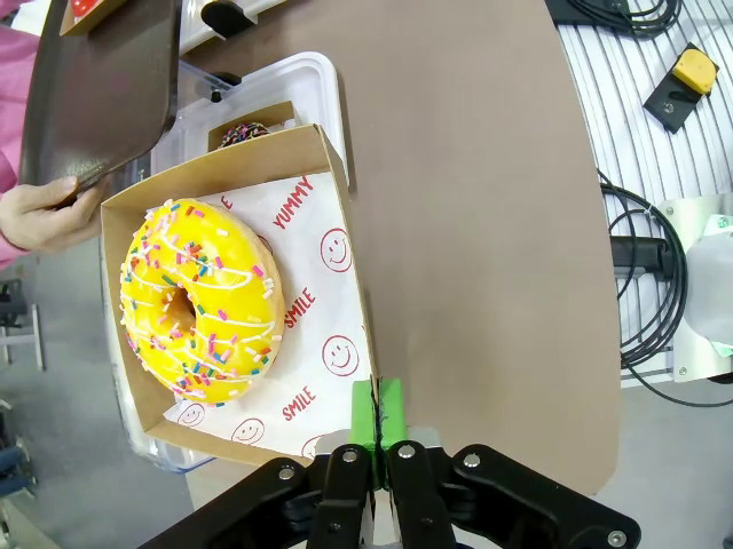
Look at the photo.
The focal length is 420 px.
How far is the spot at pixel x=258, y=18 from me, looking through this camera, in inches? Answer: around 19.6 inches
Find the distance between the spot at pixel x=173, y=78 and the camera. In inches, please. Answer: around 11.0 inches
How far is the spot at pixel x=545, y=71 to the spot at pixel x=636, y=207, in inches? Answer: around 8.6 inches
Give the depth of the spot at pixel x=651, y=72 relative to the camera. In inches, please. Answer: around 17.2 inches
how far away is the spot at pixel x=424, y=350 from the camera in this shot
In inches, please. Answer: around 16.5 inches
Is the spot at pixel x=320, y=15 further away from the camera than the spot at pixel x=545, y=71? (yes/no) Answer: yes
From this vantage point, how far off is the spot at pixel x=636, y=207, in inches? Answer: around 17.7 inches
